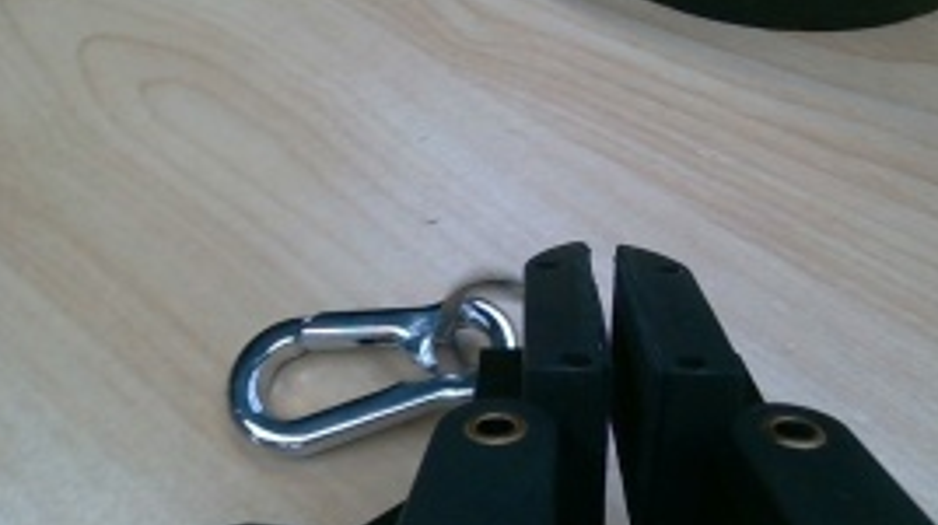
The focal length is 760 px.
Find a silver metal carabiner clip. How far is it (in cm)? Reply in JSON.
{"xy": [418, 327], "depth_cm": 12.8}
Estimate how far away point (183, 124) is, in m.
0.161
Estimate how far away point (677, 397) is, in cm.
7.6
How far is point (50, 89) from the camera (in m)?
0.164
